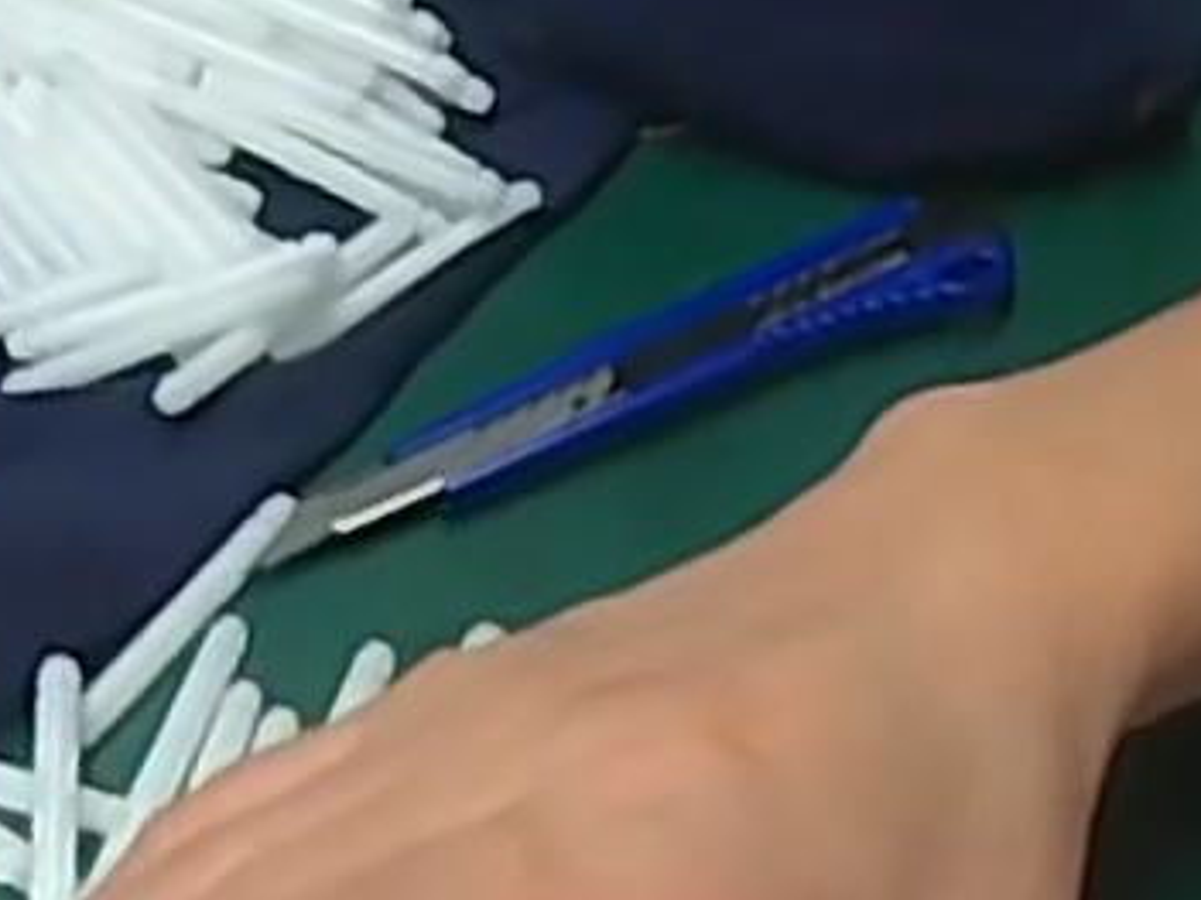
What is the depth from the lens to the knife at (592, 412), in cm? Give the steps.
Edge pixels: (292, 512), (1014, 256)
Actual size across the view: about 13.1 cm
Size in the image = sqrt((1014 - 292)^2 + (512 - 256)^2) = 766 px
Focal length: about 2410 px
Distance = focal length * actual size / size in the image = 2410 * 13.1 / 766 = 41.2 cm
